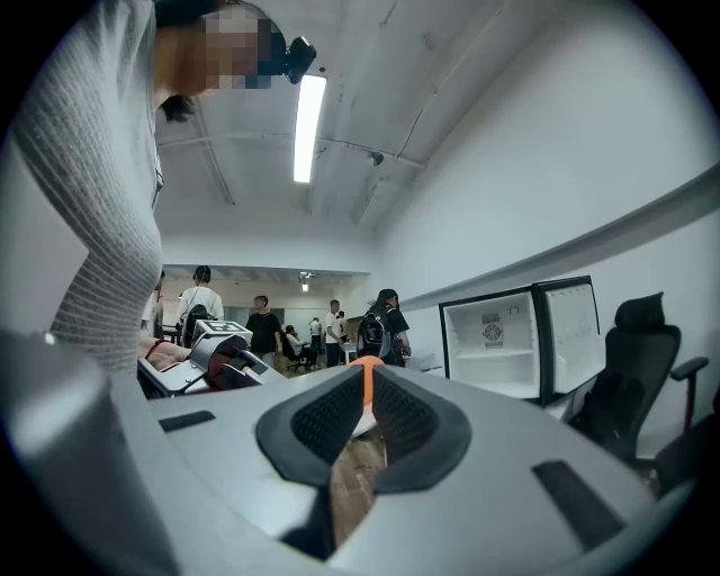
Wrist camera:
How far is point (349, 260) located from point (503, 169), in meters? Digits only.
2.58
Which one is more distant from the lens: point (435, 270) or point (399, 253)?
point (399, 253)
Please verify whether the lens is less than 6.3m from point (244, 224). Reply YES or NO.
YES
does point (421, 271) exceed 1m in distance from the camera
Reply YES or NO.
YES
